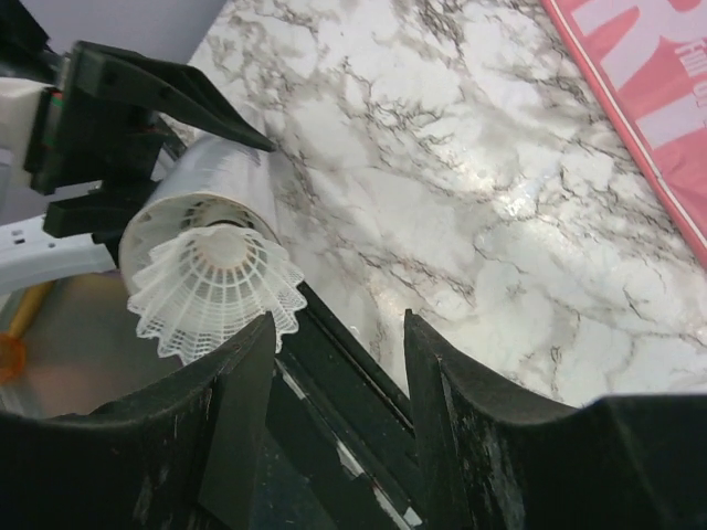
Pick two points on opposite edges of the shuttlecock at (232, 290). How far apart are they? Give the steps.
Real span ≈ 6.6 cm
Edges: (132, 293), (296, 289)
Span in the image = sqrt((296 - 132)^2 + (293 - 289)^2) = 164 px
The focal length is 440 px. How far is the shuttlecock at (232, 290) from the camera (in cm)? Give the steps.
Distance = focal length * real span / span in the image = 440 * 6.6 / 164 = 17.7 cm
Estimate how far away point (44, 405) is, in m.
0.695
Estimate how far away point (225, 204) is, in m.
0.177
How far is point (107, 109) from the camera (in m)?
0.249
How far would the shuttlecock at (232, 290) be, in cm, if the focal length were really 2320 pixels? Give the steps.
Distance = focal length * real span / span in the image = 2320 * 6.6 / 164 = 93.4 cm
